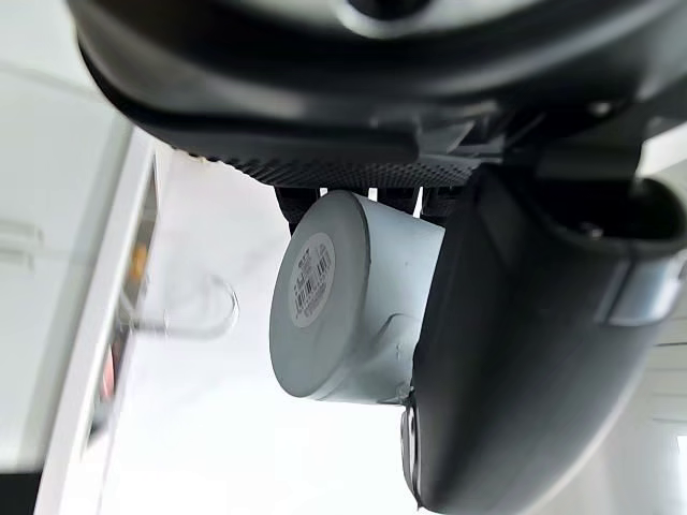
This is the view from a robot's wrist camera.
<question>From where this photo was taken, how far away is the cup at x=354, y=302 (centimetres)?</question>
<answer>Around 8.8 centimetres.</answer>
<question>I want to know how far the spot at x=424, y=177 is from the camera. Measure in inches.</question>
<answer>3.4 inches or so.</answer>
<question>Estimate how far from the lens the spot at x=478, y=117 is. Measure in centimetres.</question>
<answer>The spot at x=478, y=117 sits about 5.1 centimetres away.</answer>
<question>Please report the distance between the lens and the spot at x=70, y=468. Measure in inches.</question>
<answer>24.2 inches or so.</answer>
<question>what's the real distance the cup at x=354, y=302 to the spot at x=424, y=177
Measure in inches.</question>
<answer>Just about 1.5 inches.</answer>
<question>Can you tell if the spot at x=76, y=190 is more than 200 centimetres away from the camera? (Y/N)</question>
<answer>N</answer>
